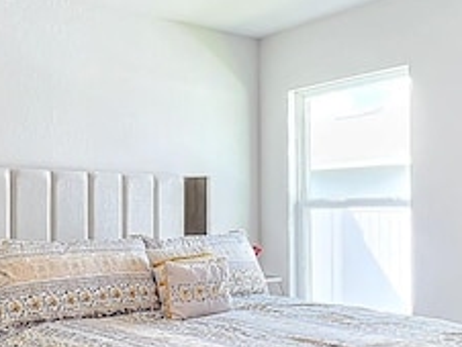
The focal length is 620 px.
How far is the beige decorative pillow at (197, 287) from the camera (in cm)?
279.5
